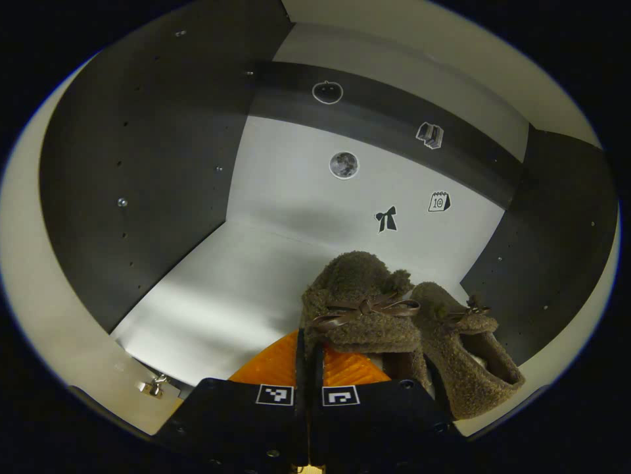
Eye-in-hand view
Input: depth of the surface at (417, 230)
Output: 0.356 m
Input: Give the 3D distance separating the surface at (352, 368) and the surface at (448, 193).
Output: 0.352 m
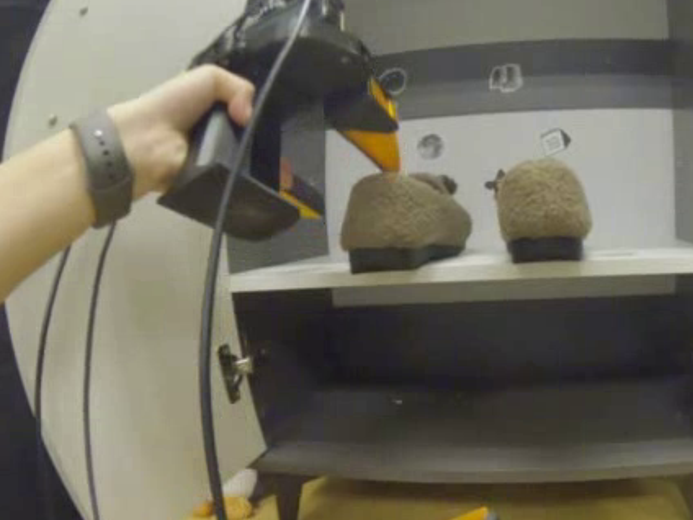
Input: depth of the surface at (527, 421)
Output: 0.458 m
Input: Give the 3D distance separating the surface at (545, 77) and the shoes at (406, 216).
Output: 0.387 m
